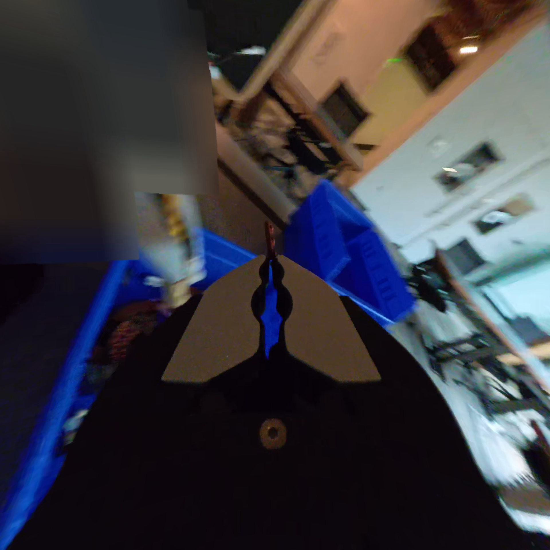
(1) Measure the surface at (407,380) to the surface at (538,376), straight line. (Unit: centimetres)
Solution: 327.4 cm
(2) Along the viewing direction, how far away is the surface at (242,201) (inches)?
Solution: 21.7 in
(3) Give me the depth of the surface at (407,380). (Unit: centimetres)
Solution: 6.4 cm
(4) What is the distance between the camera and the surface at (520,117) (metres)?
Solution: 3.317 m
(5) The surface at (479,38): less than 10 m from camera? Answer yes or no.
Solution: Yes
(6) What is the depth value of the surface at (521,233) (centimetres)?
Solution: 406.4 cm
